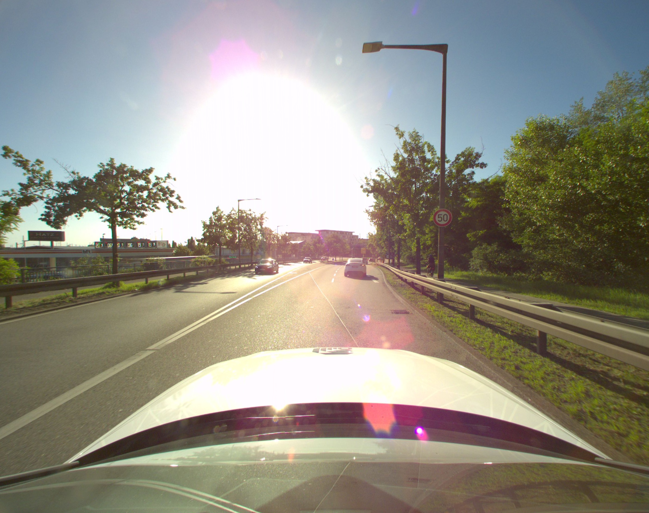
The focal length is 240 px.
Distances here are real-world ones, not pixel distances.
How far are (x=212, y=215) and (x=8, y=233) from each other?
15.6 meters

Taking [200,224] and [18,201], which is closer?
[18,201]

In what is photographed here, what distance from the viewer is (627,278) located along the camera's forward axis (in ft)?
26.2

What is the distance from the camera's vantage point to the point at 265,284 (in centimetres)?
1429

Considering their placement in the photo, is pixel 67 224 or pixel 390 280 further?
pixel 390 280

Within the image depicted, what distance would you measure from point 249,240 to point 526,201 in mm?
32081

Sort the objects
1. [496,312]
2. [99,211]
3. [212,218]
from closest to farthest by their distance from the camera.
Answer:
[496,312]
[99,211]
[212,218]

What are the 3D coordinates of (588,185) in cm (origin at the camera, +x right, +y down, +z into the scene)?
(864, -228, 809)

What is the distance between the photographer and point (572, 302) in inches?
279

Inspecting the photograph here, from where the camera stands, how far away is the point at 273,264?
24.9 meters

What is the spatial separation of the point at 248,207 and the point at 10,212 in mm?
29110

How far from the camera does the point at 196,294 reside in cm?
1057

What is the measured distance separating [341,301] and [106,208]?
496 inches

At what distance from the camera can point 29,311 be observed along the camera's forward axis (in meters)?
6.69

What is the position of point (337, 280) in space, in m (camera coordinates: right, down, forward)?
(0.59, 1.82, 17.30)

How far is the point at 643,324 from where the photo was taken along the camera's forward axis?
4833 mm

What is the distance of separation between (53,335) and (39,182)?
8.46 metres

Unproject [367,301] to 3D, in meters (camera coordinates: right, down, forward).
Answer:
(1.40, 1.67, 8.83)

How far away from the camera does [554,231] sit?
37.4 feet

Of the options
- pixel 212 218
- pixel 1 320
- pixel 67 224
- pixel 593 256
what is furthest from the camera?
pixel 212 218

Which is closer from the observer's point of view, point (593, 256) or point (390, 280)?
point (593, 256)

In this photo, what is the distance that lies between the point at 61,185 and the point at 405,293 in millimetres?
14526

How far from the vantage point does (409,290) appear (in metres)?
10.6
